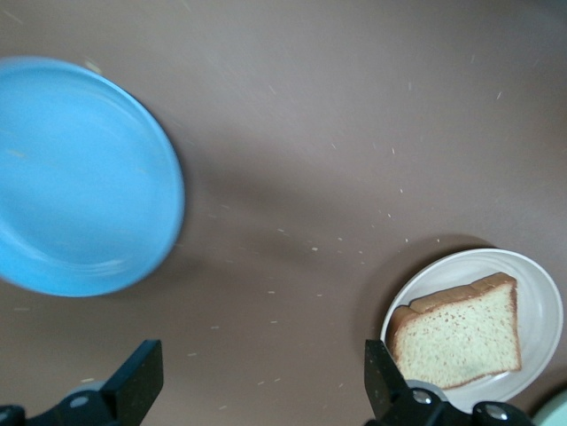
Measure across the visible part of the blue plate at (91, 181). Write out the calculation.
Actual size ≈ 19.3 cm
Edge pixels: (92, 72), (92, 295)
Apparent size = 295 − 72 = 223 px
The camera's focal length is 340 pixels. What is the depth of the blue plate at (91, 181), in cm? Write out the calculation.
Depth = focal length × actual size / apparent size = 340 × 19.3 / 223 = 29.4 cm
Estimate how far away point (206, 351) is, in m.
0.368
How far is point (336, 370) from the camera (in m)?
0.390
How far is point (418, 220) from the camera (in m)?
0.349
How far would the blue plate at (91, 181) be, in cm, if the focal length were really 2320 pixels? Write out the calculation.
Depth = focal length × actual size / apparent size = 2320 × 19.3 / 223 = 200.8 cm
